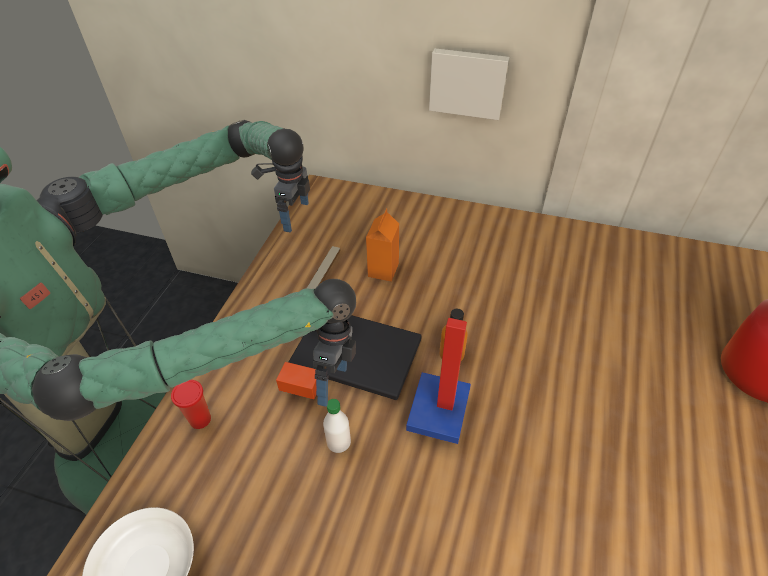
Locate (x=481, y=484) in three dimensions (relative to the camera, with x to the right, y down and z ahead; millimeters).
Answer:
(229, 462, 1282)

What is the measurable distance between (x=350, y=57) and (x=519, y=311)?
1033 mm

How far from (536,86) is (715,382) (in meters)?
1.031

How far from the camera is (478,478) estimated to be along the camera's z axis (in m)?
1.292

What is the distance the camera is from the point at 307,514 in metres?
1.238

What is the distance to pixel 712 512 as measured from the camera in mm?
1232

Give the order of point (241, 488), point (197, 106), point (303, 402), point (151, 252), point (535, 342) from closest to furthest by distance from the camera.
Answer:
point (241, 488) < point (303, 402) < point (535, 342) < point (197, 106) < point (151, 252)

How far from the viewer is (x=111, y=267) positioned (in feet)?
10.091

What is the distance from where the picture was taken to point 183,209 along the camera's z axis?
2.684m

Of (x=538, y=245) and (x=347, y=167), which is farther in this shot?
(x=347, y=167)

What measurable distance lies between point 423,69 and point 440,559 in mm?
1470

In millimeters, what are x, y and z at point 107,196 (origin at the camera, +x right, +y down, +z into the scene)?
(-794, -263, 1566)

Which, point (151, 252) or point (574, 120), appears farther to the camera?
point (151, 252)

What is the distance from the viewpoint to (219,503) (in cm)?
125.8

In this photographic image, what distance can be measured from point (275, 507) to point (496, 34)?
4.856 feet

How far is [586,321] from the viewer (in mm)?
1614

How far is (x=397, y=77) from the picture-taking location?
1875mm

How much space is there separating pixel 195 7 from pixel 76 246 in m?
1.879

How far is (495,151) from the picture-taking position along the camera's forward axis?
196.9 cm

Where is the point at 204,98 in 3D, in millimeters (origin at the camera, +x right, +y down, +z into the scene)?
(-714, -754, 2170)

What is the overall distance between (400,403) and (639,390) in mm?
637

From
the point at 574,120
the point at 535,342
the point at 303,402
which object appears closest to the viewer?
the point at 303,402

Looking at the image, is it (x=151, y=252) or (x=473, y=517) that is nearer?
(x=473, y=517)
